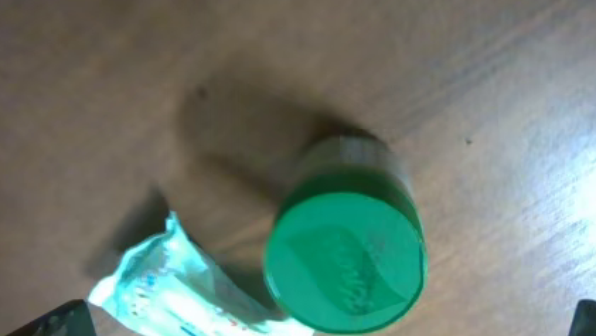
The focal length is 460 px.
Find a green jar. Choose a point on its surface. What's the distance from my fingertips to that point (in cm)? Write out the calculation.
Where the fingertips would meet: pixel (334, 324), depth ~ 9.5 cm
Green jar: pixel (344, 254), depth ~ 18.1 cm
Ahead = object depth - fingertip depth = 18.1 - 9.5 = 8.6 cm
Right of the fingertips ~ 0.4 cm
Down from the fingertips ~ 0.4 cm
Distance = sqrt(ahead**2 + right**2 + down**2) = sqrt(8.6**2 + 0.4**2 + 0.4**2) = 8.6 cm
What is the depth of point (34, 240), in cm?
28.6
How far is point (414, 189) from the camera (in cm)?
26.1
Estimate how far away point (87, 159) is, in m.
0.27
